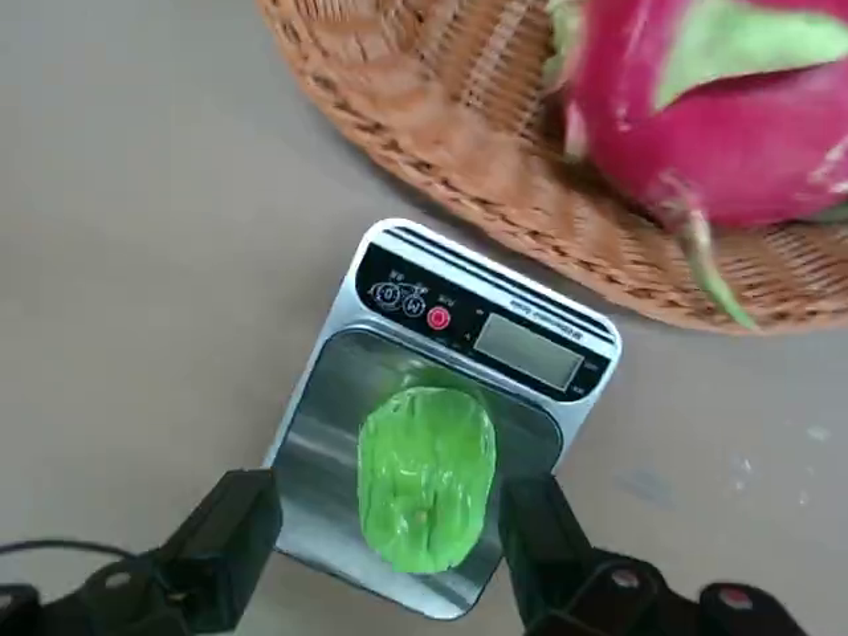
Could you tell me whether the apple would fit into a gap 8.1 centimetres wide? Yes
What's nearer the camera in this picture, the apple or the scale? The apple is the nearer one.
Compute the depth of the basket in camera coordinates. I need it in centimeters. The camera is 21 centimetres from the basket.
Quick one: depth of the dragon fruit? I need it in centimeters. The dragon fruit sits about 15 centimetres away.
